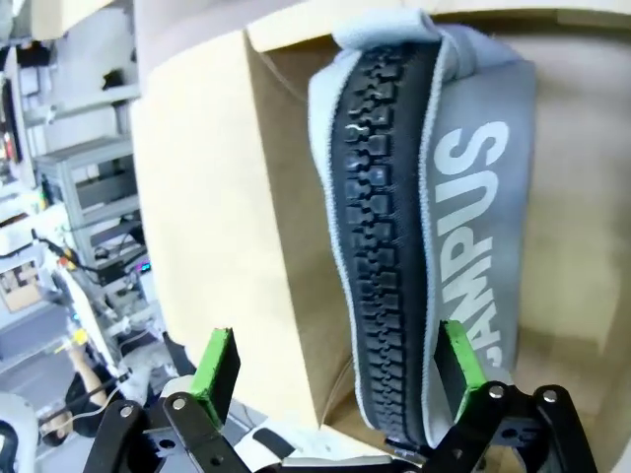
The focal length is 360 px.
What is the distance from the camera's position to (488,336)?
0.589ft

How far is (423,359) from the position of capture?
0.13 metres

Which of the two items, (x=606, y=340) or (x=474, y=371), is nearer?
(x=474, y=371)

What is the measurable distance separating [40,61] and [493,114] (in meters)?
4.62

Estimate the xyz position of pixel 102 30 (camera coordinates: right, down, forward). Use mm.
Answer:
(-1560, -1558, 1969)

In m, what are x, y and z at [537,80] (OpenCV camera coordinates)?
(0.109, -0.080, 0.140)

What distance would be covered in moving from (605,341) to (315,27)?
0.738 feet

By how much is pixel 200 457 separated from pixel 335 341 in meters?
0.15

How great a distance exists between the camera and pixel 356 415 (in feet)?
0.72

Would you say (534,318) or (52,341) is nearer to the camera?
(534,318)

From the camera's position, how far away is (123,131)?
2.18m

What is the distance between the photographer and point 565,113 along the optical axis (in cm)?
13.8

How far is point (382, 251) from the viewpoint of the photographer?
110 millimetres

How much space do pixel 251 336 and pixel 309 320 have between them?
4.6cm

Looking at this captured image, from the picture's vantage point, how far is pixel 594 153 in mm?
136

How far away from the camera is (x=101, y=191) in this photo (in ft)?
6.21

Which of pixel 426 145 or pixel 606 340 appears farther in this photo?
pixel 606 340
